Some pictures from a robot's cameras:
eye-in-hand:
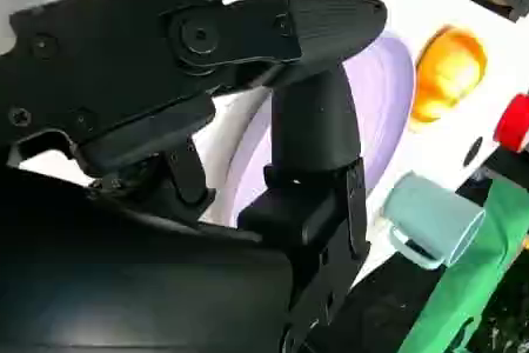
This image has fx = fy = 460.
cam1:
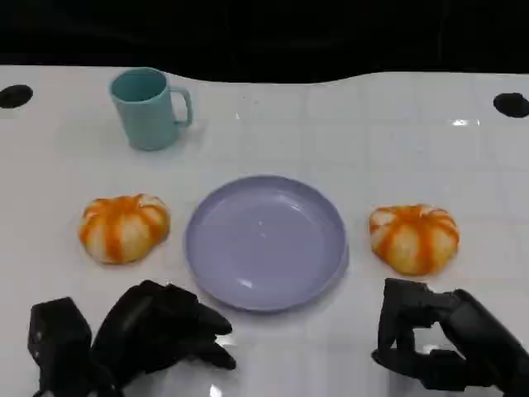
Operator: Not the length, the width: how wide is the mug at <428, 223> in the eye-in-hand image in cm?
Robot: 12cm
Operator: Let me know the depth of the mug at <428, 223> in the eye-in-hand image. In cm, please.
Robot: 52cm
